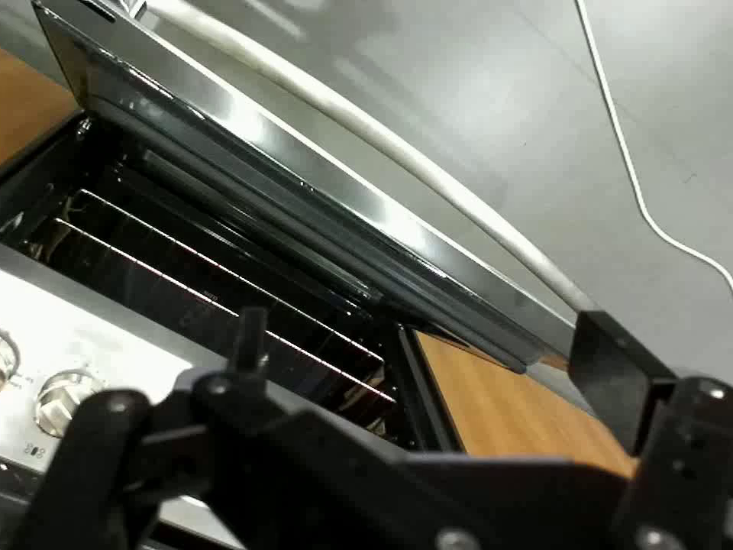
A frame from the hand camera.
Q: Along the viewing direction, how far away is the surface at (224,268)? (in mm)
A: 716 mm
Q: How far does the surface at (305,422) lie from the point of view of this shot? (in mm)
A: 96 mm
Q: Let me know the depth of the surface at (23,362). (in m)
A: 0.386 m
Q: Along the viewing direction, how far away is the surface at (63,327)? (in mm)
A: 390 mm
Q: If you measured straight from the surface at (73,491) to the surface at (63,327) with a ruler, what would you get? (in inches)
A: 13.9 in
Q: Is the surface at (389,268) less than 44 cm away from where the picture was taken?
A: nope
